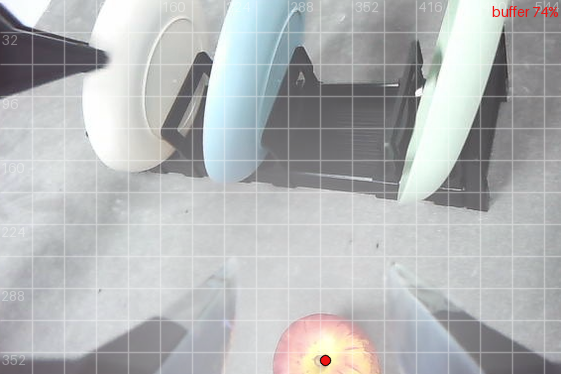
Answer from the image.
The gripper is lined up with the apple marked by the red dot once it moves 1 centimeter to the right and 14 centimeters down.
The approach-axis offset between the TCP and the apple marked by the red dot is 12 centimeters.
